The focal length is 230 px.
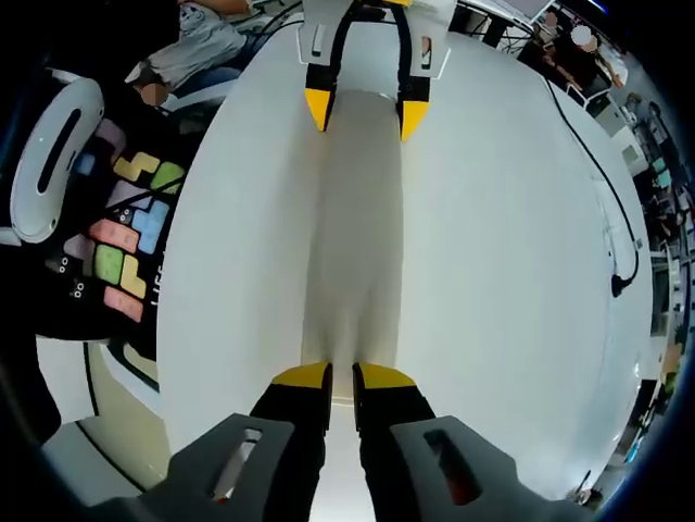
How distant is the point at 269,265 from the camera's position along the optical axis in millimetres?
160

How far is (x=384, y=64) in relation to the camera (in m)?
0.211

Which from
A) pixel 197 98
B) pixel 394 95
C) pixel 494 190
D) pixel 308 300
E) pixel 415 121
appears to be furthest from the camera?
pixel 197 98

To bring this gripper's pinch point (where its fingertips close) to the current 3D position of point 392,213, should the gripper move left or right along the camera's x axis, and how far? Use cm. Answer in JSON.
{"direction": "right", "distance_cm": 1.9}

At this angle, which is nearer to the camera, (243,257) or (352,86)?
(243,257)

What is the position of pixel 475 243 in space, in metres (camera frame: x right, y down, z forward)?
(0.106, -0.013, 0.166)

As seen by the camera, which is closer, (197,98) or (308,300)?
(308,300)

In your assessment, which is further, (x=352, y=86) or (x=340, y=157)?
(x=352, y=86)

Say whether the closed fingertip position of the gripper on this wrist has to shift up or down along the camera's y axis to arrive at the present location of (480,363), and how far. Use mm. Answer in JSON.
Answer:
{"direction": "down", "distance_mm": 29}

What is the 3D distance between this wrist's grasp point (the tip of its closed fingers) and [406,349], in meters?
0.041

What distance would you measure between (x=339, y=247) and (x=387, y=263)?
0.029 metres

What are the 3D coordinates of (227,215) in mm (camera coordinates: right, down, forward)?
(-96, -35, 167)

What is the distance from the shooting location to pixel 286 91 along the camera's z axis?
0.197 metres

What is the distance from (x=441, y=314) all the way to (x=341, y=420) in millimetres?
108

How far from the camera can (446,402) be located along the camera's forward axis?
14.1 centimetres

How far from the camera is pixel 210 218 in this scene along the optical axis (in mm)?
167

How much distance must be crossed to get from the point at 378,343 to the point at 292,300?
0.068 metres

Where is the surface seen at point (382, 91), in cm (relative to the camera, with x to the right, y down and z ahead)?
(4.1, -18.1, 19.7)

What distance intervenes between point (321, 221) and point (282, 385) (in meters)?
0.095

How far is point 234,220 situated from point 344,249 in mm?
99

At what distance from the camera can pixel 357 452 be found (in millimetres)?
133

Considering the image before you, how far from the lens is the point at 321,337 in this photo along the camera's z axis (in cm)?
12.1

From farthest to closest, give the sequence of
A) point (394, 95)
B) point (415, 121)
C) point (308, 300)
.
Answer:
point (394, 95) → point (415, 121) → point (308, 300)

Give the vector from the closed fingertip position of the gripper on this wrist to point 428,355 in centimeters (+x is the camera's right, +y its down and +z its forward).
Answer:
(5.0, 1.5, 2.2)

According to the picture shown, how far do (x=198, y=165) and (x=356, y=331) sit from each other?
207 mm

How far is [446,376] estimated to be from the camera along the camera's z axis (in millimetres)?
146

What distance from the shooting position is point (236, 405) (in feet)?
0.456
